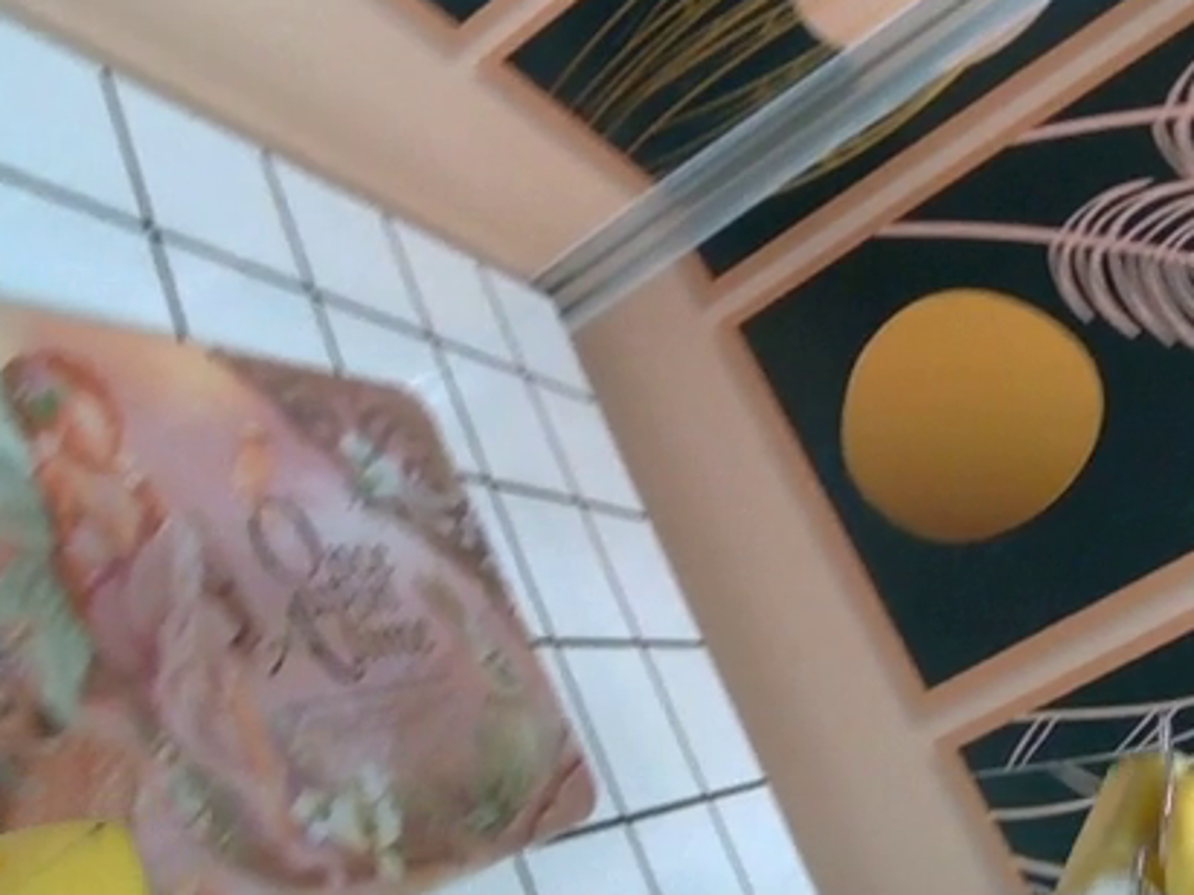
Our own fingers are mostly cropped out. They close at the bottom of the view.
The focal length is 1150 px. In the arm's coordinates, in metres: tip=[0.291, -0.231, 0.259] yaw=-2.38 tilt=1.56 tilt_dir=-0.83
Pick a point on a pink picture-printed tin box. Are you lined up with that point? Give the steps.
Pink picture-printed tin box: pixel (167, 588)
Where the gripper would land if lowered vertically: below the picture
Offset right in the picture ≈ -0.007 m
Offset up in the picture ≈ 0.174 m
Picture right, in the arm's axes = (cos(yaw), sin(yaw)) = (cos(-2.38), sin(-2.38)) = (-0.724, -0.690)
Picture up, in the arm's axes = (-sin(yaw), cos(yaw)) = (0.690, -0.724)
Move = offset right × picture right + offset up × picture up = -0.007 × (-0.724, -0.690) + 0.174 × (0.690, -0.724) = (0.125, -0.121) m
New position = tip + move = (0.291, -0.231) + (0.125, -0.121) = (0.416, -0.352) m
Distance to move = √(0.125² + (-0.121)²) = 0.174 m
Lined up (within 0.02 m)? 0.174 ≥ 0.02, so no
